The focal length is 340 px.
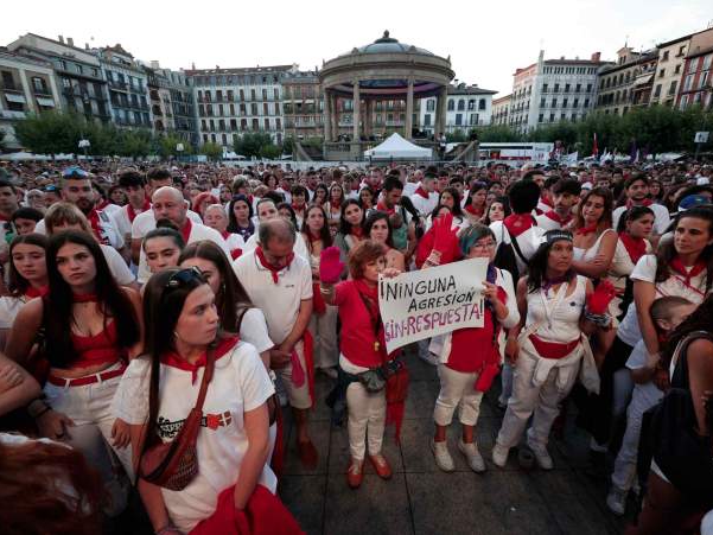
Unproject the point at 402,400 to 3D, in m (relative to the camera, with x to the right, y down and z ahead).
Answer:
(0.38, 1.07, 2.74)

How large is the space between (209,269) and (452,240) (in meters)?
2.85

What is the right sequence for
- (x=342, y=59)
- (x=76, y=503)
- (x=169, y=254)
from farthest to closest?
1. (x=342, y=59)
2. (x=169, y=254)
3. (x=76, y=503)

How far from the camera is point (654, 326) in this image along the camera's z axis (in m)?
2.29

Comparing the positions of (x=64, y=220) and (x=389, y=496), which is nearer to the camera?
(x=389, y=496)

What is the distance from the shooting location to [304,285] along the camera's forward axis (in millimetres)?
2931

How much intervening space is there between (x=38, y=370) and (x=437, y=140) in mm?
31879

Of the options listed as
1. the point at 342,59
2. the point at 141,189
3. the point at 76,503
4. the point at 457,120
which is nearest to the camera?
the point at 76,503

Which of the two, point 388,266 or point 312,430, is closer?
point 388,266

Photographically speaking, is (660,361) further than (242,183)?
No

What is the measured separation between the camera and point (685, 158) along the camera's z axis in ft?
100

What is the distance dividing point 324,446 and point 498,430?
5.70ft

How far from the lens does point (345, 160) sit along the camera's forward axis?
28.7 metres

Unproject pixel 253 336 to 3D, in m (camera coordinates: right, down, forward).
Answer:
(-0.66, 0.44, 2.19)

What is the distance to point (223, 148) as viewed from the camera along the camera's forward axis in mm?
62354

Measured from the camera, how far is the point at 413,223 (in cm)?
562

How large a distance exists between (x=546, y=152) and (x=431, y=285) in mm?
41039

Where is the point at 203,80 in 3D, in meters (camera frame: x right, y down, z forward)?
(-32.07, -39.37, 71.71)

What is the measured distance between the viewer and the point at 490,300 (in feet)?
8.68

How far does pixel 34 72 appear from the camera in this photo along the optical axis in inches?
1678

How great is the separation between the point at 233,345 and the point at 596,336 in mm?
2917

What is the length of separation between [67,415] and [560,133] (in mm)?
54455

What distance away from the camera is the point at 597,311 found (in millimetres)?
2480
